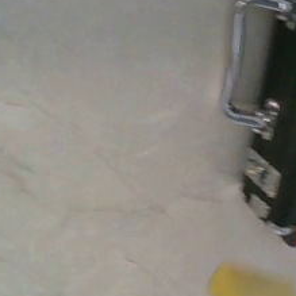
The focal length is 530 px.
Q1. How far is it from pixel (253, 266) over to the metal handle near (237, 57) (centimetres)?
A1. 29.1

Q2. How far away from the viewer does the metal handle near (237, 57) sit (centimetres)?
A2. 37.9

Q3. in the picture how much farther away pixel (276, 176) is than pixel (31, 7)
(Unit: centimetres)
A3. 12.1

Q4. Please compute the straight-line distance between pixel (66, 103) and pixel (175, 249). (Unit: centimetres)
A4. 20.4

